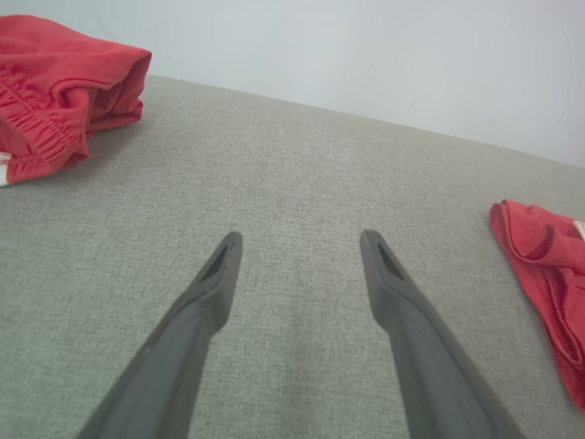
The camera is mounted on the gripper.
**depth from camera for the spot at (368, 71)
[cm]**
about 54.3 centimetres

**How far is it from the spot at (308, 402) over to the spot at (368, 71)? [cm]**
about 56.0 centimetres

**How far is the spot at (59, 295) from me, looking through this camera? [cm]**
about 14.8 centimetres

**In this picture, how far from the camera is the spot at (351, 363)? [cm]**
about 14.9 centimetres

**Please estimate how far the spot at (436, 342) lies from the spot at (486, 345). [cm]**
about 14.3 centimetres

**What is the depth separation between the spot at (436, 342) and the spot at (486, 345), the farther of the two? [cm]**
about 10.5 centimetres

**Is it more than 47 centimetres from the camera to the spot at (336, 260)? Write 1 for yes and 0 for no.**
0

